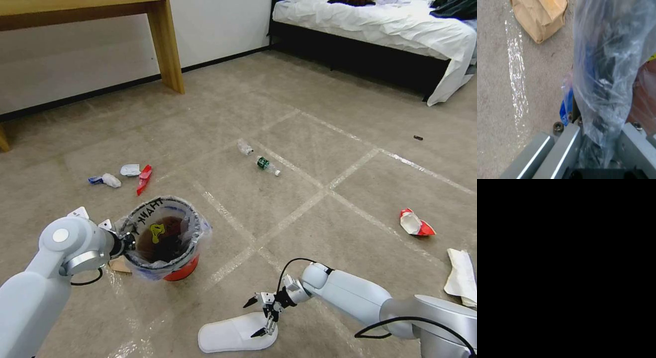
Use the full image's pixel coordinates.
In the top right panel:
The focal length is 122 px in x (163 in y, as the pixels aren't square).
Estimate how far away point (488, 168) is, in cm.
35.3
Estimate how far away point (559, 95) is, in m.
0.393
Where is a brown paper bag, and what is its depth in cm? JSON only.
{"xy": [540, 17], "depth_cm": 30.6}
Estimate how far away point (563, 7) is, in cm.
31.5
